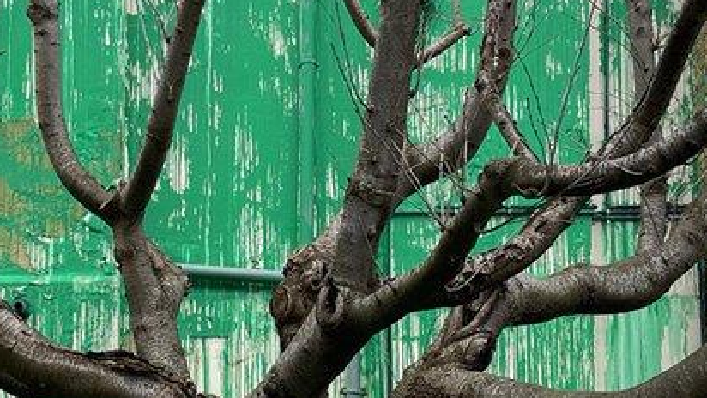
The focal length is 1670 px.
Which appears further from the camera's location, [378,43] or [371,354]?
[371,354]

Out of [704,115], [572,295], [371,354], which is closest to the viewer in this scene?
[704,115]

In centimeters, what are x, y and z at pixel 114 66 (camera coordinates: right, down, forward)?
(-204, -113, 1414)

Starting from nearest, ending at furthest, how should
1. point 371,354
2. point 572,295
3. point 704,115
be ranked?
point 704,115 < point 572,295 < point 371,354

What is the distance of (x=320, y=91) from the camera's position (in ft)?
47.6

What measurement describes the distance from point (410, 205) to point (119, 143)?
2507 mm

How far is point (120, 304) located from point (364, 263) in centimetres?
825

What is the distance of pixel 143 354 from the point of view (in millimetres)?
6812

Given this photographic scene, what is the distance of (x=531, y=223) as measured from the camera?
7437mm

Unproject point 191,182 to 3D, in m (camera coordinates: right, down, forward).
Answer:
(-1.40, -0.14, 14.42)

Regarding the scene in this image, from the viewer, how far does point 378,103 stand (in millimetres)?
5714

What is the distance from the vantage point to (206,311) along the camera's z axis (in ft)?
46.8

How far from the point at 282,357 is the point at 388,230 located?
8.45m

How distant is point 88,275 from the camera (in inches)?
548

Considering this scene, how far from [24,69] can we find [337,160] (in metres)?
2.80

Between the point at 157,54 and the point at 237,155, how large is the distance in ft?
3.66

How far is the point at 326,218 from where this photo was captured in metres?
14.4

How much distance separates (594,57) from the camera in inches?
576

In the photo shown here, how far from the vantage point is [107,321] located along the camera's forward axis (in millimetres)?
13790

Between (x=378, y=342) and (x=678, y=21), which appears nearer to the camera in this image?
(x=678, y=21)

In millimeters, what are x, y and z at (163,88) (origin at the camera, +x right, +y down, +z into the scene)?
(-745, -436, 6544)

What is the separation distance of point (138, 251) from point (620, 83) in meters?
8.30
